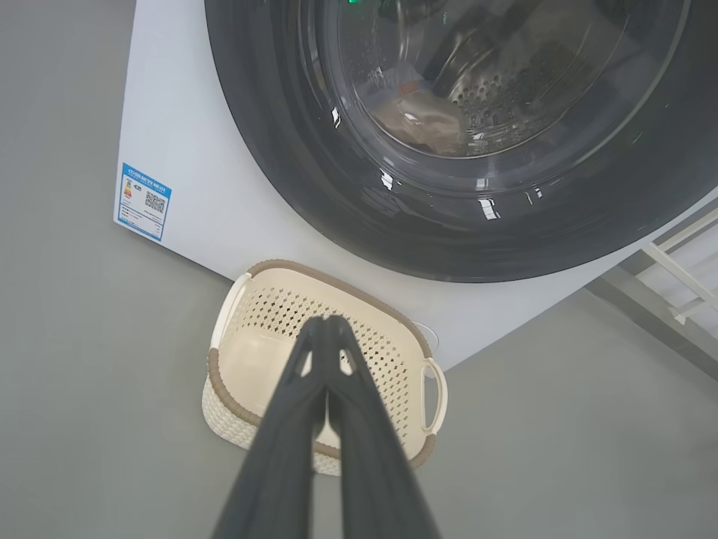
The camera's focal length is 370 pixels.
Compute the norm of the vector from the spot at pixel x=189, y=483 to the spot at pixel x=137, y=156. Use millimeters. Close to 378 mm.
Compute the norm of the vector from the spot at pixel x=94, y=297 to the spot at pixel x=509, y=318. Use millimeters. Close to 551 mm.
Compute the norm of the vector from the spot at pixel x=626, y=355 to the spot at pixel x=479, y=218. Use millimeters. Close to 1083 mm.
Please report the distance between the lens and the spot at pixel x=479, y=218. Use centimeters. Close to 39 cm.
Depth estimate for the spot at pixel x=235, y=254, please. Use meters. 0.51 m, roughly.
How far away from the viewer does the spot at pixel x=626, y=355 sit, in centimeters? Approximately 116 cm.
